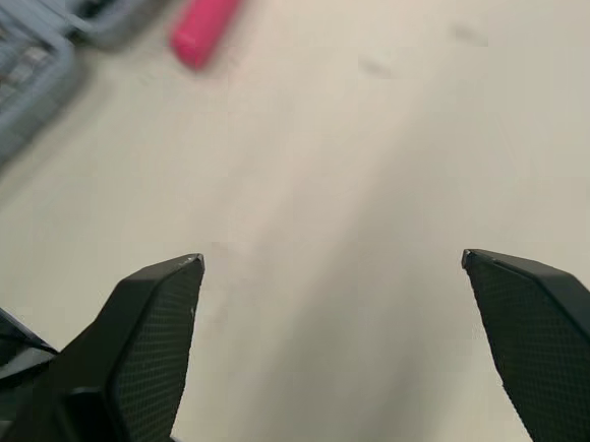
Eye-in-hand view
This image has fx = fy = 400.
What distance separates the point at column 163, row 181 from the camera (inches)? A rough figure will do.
8 in from the camera.

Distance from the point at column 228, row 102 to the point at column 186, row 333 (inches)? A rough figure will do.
That's roughly 6 in.

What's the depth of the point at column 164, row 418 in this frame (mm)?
I'd say 72 mm.

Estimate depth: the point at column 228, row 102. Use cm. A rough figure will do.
About 22 cm from the camera.

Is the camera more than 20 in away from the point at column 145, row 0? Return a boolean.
False

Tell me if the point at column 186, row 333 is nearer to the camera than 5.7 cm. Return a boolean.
False

